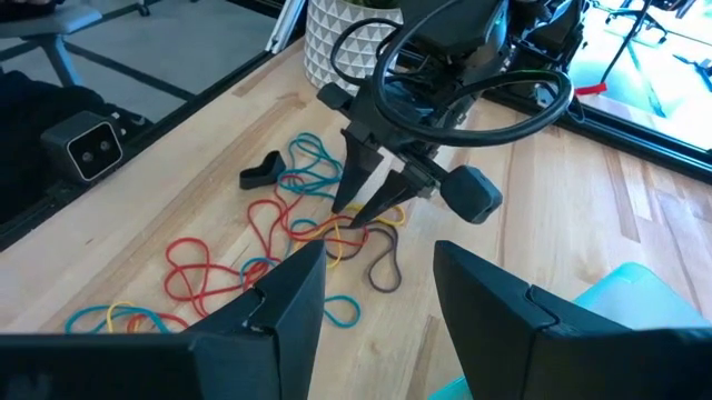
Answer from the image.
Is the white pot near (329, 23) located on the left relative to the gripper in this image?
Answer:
yep
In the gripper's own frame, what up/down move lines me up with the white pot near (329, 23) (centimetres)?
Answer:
The TCP, moving up or down in the tool frame to center on the white pot near (329, 23), needs to go 9.9 centimetres up.
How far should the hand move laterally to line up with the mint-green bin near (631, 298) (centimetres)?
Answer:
The arm's lateral step to align the jaws with the mint-green bin near (631, 298) is 22.5 centimetres to the right.
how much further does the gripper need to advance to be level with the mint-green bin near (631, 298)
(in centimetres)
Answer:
The gripper's remaining advance to be level with the mint-green bin near (631, 298) is 16.1 centimetres.
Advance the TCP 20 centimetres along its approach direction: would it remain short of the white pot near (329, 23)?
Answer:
yep
